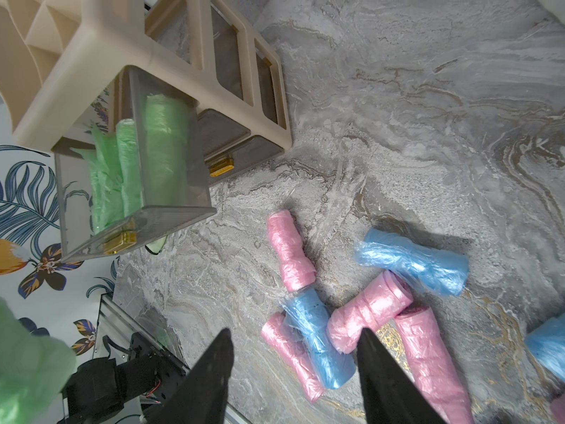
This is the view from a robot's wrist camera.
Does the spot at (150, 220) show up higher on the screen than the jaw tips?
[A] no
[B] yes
[B]
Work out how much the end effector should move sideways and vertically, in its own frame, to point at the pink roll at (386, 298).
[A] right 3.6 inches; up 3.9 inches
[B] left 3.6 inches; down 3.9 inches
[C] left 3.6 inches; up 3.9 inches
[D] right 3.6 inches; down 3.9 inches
[D]
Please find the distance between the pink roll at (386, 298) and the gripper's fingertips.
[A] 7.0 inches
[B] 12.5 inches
[A]
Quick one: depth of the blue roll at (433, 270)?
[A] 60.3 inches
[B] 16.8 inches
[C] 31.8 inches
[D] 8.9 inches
[D]
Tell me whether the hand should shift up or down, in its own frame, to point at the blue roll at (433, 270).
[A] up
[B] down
[B]
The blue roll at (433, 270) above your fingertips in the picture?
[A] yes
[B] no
[A]
